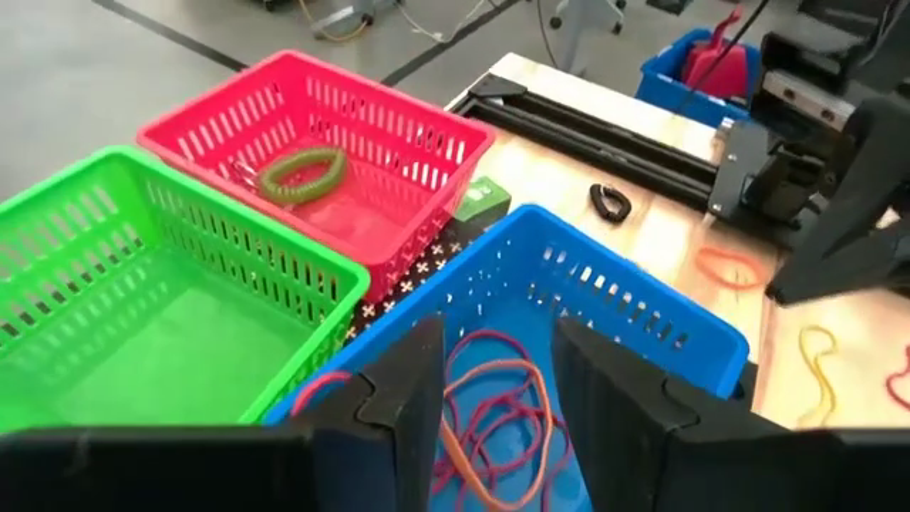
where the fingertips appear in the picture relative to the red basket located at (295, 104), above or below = below
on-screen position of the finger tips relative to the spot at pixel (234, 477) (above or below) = above
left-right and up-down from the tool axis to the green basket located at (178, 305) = left by 15.3 centimetres; down by 4.6 centimetres
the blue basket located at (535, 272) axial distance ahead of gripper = 12.3 centimetres
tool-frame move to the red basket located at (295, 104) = left by 11.8 centimetres; up by 4.9 centimetres; forward by 22.1 centimetres
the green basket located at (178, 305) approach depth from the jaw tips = 11.4 centimetres
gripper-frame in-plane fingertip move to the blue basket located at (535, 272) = right by 2.9 centimetres; down by 3.1 centimetres
